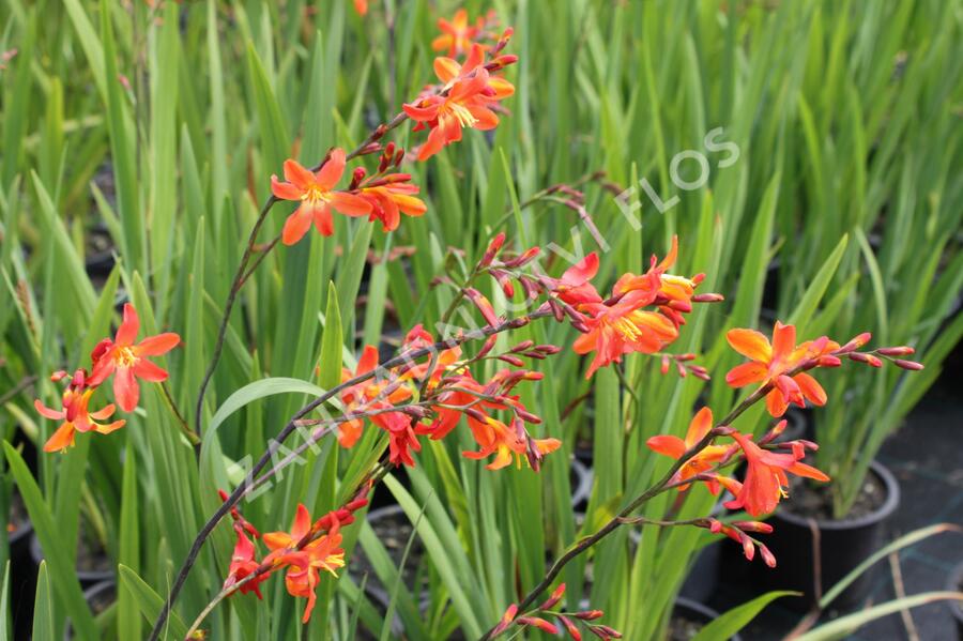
max dimension of the nursery pot rim at (864, 519) (meters)	0.15
viewer distance to the nursery pot rim at (864, 519) (meters)	2.07
width across the black plastic pot at (831, 550) (meters)	0.20
Euclidean distance the black plastic pot at (831, 550) to the nursery pot rim at (864, 519) (meters)	0.06
